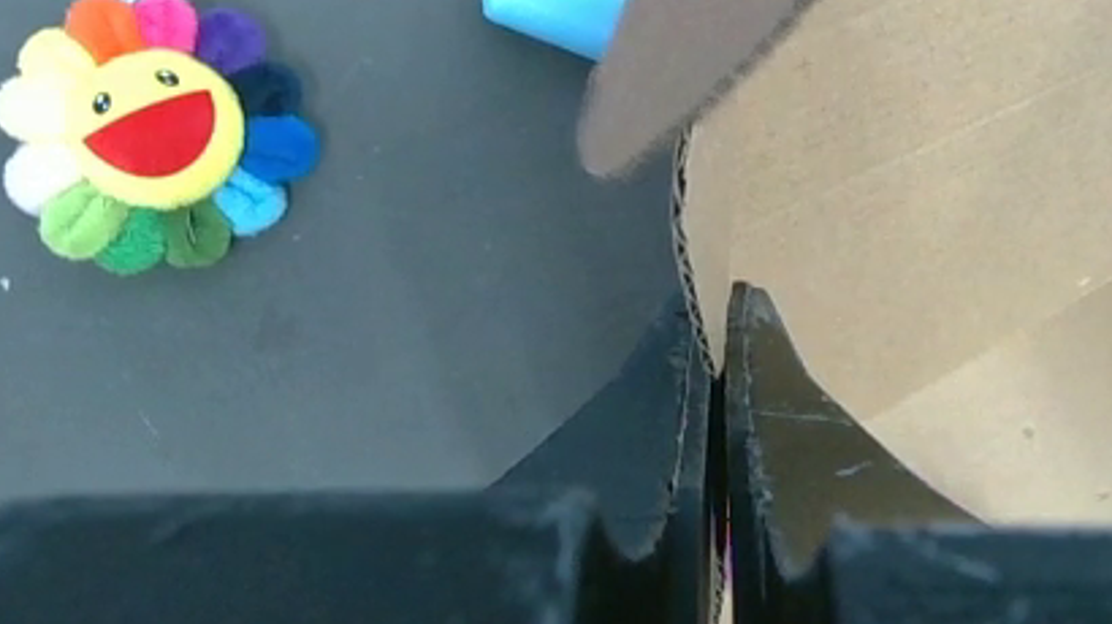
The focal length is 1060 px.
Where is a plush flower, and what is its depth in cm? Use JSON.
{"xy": [147, 109], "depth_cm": 25.9}
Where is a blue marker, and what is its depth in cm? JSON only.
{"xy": [546, 1], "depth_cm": 31.0}
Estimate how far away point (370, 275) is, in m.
0.288
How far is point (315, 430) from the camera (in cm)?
27.4
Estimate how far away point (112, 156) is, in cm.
25.5
